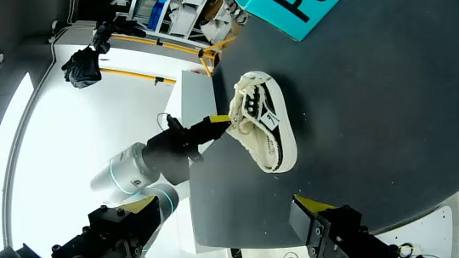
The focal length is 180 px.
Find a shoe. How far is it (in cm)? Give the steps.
Pixel: (257, 113)
Opposite edges: (228, 132), (288, 116)
Size in the image = sqrt((288 - 228)^2 + (132 - 116)^2) = 62 px
Real size ≈ 12.8 cm
Distance = focal length * real size / size in the image = 180 * 12.8 / 62 = 37.2 cm
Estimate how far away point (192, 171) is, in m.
0.842
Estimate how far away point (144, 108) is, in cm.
184.7
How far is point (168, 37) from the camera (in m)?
2.115
